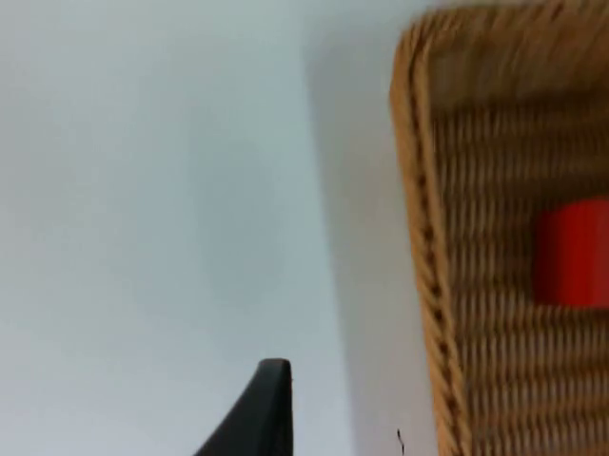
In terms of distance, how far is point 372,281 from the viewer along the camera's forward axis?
1.048ft

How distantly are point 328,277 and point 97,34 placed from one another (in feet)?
0.572

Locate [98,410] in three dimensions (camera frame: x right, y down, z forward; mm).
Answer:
(-105, 86, 294)

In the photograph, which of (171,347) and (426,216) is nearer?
(426,216)

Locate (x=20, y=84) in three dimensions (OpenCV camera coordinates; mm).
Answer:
(-145, -78, 296)

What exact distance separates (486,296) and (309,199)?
0.109 m

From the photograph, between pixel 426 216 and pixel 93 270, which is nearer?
pixel 426 216

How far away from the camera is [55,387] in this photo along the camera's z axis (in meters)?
0.291

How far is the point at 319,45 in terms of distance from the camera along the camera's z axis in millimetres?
322

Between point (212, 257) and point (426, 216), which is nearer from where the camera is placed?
point (426, 216)

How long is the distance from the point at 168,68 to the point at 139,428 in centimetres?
18.6

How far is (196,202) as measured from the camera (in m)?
0.307

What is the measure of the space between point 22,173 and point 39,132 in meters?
0.022

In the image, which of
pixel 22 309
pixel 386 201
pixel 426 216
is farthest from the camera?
pixel 386 201

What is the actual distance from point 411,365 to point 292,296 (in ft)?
0.247

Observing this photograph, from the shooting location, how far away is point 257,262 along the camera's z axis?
31.1cm

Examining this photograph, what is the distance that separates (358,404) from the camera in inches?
12.34

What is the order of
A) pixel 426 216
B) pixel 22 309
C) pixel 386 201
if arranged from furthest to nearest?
pixel 386 201 > pixel 22 309 > pixel 426 216

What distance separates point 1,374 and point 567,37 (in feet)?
1.038

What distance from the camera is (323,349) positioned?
31.3 centimetres

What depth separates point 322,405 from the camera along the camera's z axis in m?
0.310

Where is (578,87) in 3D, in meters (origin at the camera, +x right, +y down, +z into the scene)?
(0.147, -0.083, 0.322)

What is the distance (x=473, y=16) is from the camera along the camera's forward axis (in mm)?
263
